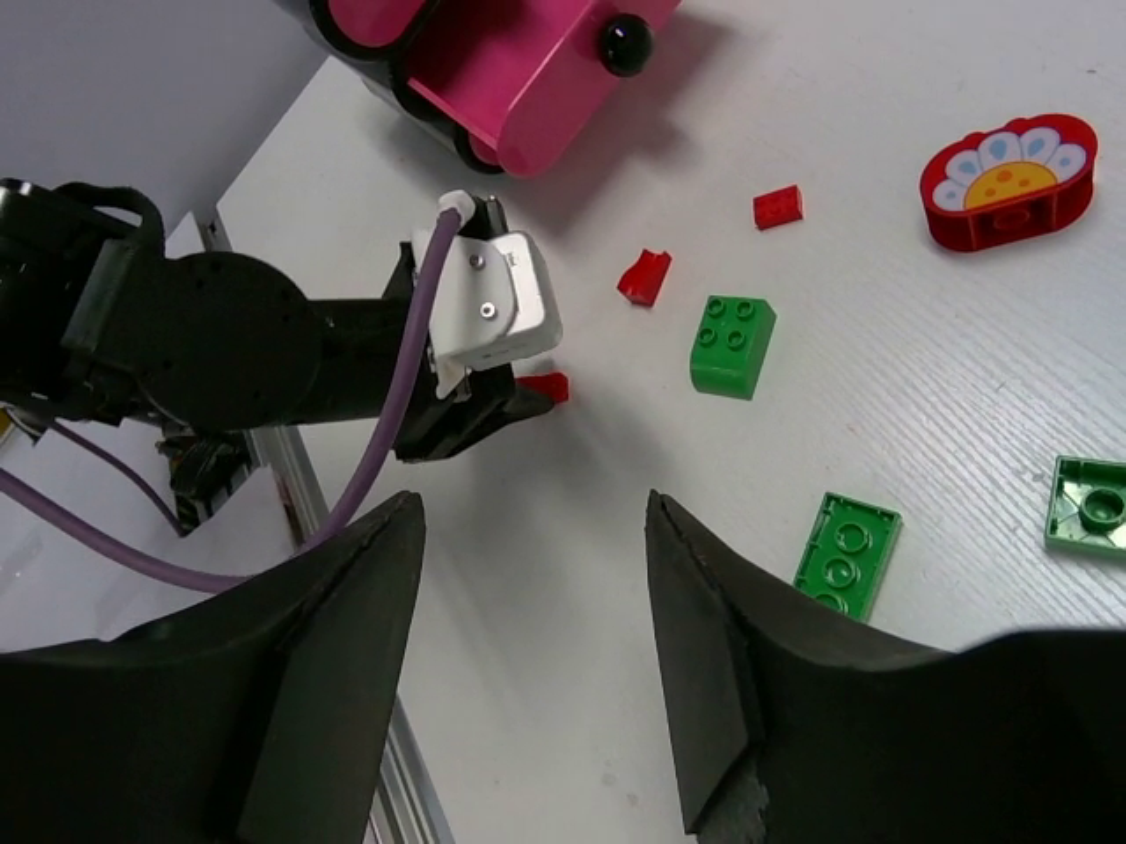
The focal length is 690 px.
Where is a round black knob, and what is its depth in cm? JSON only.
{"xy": [627, 36], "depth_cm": 35.8}
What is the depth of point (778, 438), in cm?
33.7
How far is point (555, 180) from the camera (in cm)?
48.3
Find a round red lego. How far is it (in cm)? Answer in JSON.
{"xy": [1010, 183], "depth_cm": 28.2}
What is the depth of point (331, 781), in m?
0.090
